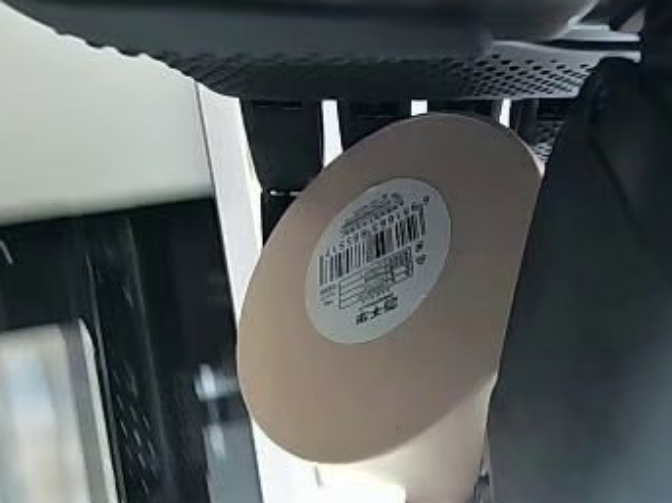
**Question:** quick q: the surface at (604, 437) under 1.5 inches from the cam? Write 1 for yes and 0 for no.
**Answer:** 0

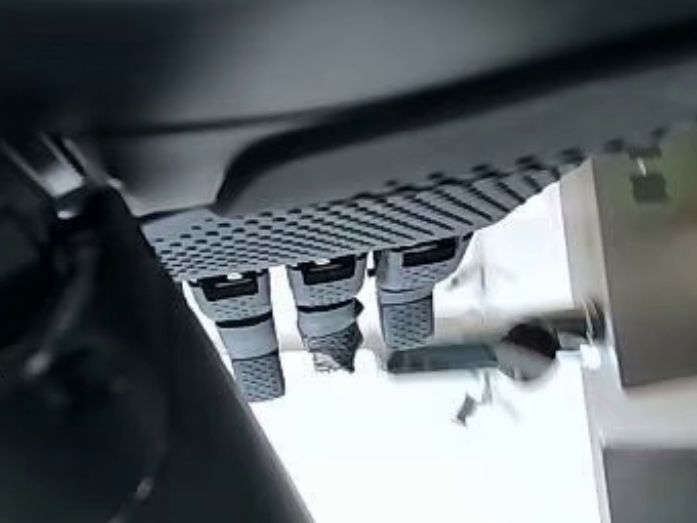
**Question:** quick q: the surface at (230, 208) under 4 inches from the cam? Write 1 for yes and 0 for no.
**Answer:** 1

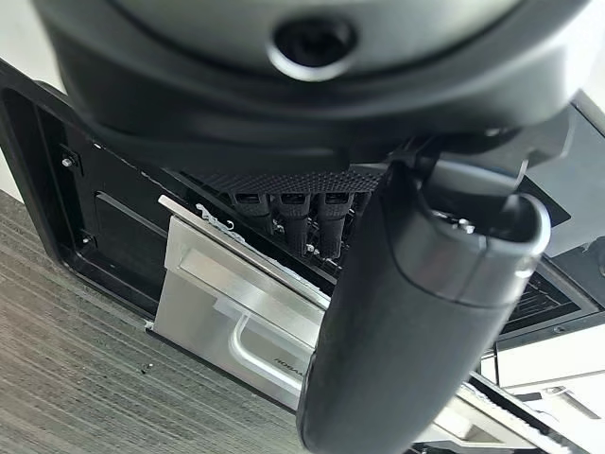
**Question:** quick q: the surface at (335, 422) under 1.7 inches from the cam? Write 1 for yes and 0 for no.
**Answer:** 0

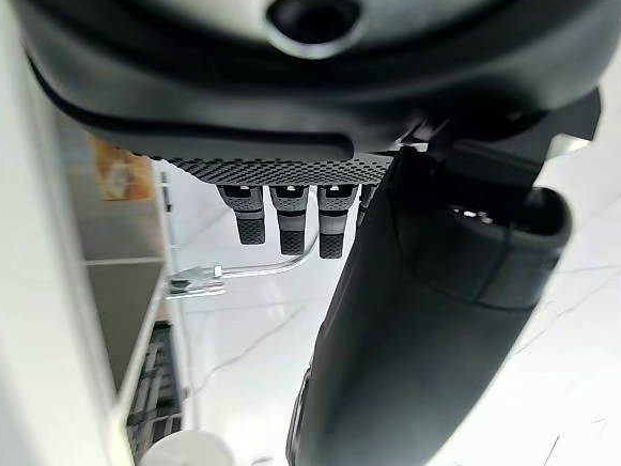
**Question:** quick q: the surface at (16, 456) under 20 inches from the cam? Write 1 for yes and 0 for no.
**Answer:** 1

